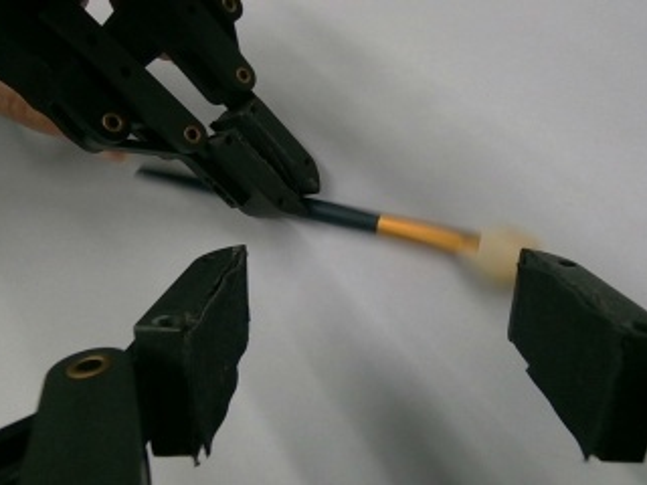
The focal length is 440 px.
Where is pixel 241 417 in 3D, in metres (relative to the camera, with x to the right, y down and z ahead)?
(-0.026, 0.055, 0.138)

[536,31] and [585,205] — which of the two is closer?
[585,205]

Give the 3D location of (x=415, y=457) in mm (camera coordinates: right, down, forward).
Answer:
(26, 61, 124)

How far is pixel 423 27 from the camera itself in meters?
0.221

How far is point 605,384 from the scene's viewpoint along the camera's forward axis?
6.7 cm

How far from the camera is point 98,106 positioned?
0.407 ft

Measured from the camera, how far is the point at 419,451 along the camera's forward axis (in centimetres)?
12.5

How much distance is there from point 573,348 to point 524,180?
0.104 m

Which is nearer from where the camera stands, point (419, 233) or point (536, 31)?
point (419, 233)

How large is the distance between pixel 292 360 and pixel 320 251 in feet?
0.136

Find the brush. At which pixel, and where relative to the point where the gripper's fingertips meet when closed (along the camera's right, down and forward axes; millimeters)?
(415, 231), offset (21, -11, 46)

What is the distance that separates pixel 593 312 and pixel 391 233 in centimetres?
9.3

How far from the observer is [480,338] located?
0.138m

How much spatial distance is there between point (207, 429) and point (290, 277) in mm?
90

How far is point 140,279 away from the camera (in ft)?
0.564

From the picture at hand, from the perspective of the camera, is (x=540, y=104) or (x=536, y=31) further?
(x=536, y=31)

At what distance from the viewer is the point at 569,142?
6.71 inches

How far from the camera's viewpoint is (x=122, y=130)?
5.06 inches
